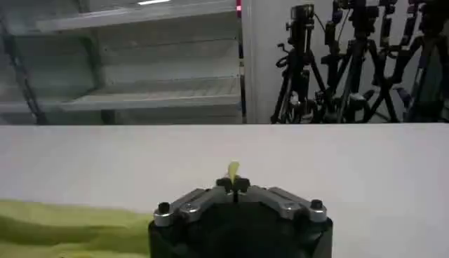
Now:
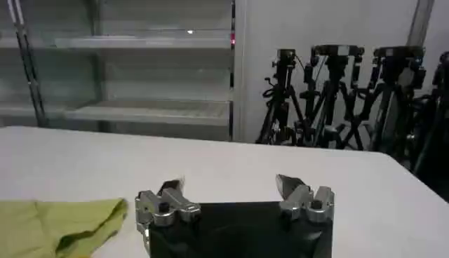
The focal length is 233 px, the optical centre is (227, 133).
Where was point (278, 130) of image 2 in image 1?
[298, 103]
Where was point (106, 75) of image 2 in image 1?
[103, 59]
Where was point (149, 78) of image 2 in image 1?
[149, 58]
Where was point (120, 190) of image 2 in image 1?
[110, 204]
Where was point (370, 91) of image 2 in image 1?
[403, 48]
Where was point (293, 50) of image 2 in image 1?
[312, 6]
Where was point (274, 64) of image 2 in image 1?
[288, 26]
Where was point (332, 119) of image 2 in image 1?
[359, 85]
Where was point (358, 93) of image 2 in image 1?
[389, 52]
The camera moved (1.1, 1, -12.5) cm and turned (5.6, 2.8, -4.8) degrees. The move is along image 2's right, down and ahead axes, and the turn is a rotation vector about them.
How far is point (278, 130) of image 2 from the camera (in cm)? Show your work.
In image 1: (298, 103)
Lens distortion: small
Without the rotation = (298, 103) rotated by (-5.6, -2.8, 4.8) degrees = (287, 132)
Parallax in x = 287 - 278 = 9 px, too small to triangulate
Depth ≈ 114.3 cm
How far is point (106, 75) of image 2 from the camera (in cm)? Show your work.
In image 1: (103, 59)
Lens distortion: small
Without the rotation = (103, 59) rotated by (-5.6, -2.8, 4.8) degrees = (98, 71)
Parallax in x = 98 - 106 = -8 px, too small to triangulate
Depth ≈ 152.2 cm
